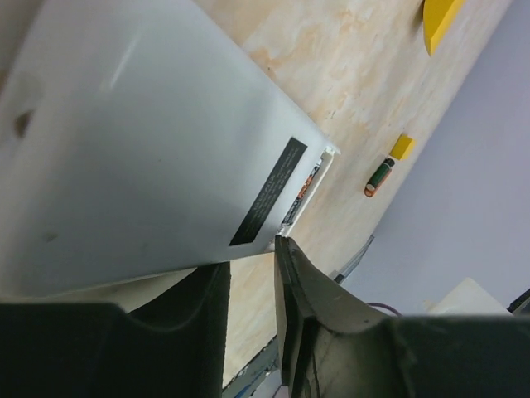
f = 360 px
How far do the arm's fingertips sit from the small yellow block located at (401, 151)? -> approx. 11.1 in
